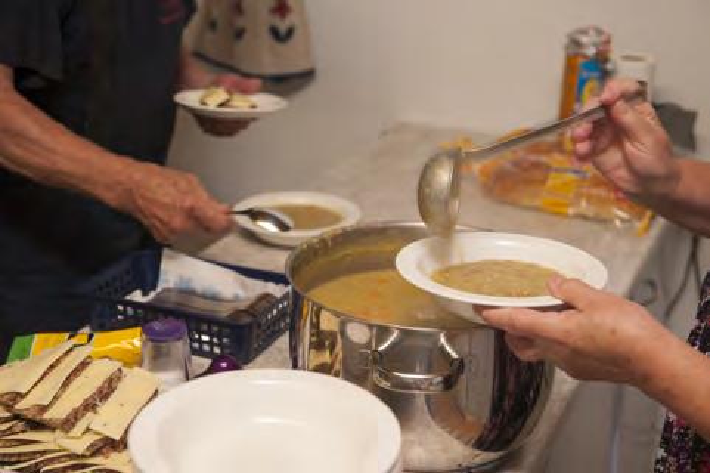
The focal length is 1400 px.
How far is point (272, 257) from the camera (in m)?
1.875
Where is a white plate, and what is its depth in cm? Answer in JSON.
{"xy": [493, 250], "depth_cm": 149.9}
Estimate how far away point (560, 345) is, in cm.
128.9
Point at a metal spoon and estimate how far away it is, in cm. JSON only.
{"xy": [449, 166], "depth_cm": 151.3}
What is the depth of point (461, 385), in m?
1.323
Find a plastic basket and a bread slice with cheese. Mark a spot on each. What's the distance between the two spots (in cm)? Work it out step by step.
Plastic basket: at (198, 324), depth: about 156.6 cm
Bread slice with cheese: at (83, 395), depth: about 136.1 cm
Offset in the image plane: about 10.6 cm
Depth offset = 156.6 - 136.1 = 20.5 cm
Total distance = sqrt(offset in the image plane^2 + depth offset^2) = sqrt(10.6^2 + 20.5^2) = 23.1 cm
